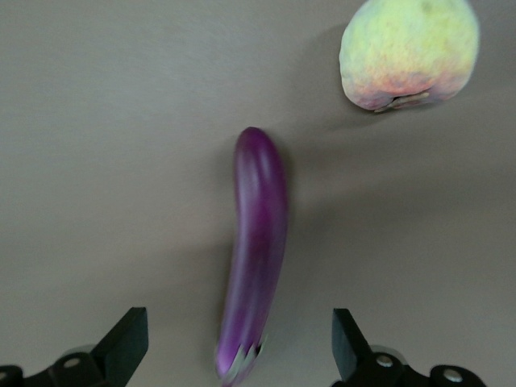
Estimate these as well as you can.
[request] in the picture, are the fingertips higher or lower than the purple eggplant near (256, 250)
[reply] Lower.
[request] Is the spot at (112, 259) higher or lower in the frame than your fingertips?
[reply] Higher.
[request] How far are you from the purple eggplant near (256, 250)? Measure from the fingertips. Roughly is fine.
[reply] 3 inches.
